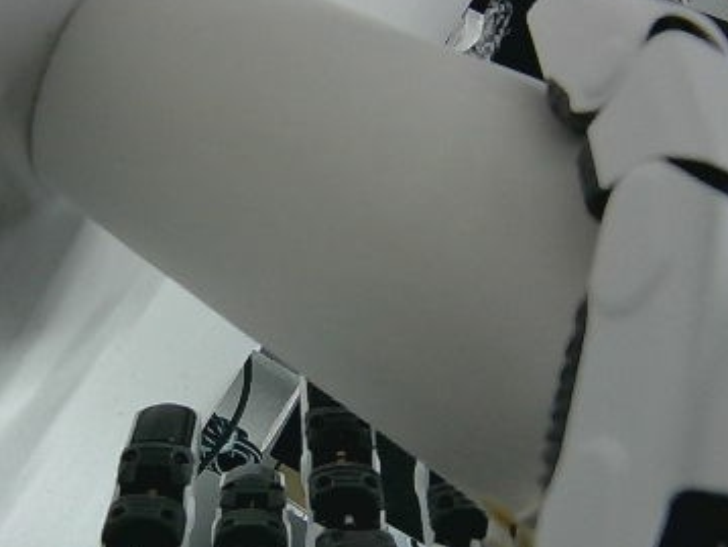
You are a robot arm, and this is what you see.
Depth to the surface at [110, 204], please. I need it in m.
0.155 meters
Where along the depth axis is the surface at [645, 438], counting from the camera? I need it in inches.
3.2 inches
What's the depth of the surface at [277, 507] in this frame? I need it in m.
0.197 meters
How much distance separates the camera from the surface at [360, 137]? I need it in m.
0.131 meters
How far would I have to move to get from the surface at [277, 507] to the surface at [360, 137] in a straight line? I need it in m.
0.097 meters
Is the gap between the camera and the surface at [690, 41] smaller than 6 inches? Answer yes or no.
yes
